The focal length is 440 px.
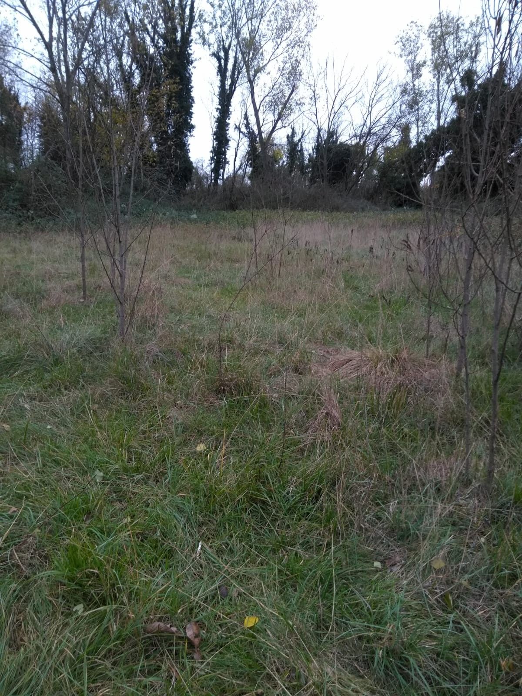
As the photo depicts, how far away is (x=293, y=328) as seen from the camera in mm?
4430

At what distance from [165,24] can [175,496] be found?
5983mm

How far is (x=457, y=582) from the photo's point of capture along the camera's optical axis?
1.81m

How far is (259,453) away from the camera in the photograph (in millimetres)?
2572

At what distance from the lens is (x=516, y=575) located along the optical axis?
1.86 meters

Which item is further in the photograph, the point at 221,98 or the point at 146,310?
the point at 221,98

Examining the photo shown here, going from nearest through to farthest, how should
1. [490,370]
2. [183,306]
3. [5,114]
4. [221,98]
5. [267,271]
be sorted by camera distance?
1. [490,370]
2. [183,306]
3. [267,271]
4. [5,114]
5. [221,98]

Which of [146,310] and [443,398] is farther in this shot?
[146,310]

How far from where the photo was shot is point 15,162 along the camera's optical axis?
48.7ft

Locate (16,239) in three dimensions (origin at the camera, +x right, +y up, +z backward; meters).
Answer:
(-5.90, 2.62, -10.60)

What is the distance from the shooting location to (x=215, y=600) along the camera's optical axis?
177 centimetres

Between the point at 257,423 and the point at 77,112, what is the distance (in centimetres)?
350

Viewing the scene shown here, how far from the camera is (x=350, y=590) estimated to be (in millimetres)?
1822

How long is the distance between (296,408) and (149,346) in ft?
5.08

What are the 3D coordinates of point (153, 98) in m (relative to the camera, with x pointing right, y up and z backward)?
(-2.76, 6.42, -11.31)

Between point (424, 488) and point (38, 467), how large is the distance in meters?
2.12

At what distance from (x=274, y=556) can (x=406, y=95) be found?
6.27 meters

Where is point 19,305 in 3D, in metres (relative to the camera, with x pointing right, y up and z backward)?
(-2.84, 0.50, -5.18)

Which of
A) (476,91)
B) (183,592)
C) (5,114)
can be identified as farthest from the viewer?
(5,114)

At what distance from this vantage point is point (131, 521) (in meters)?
2.12

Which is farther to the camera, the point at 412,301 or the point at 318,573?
the point at 412,301

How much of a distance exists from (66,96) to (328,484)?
527 centimetres

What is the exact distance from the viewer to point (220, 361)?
329 cm
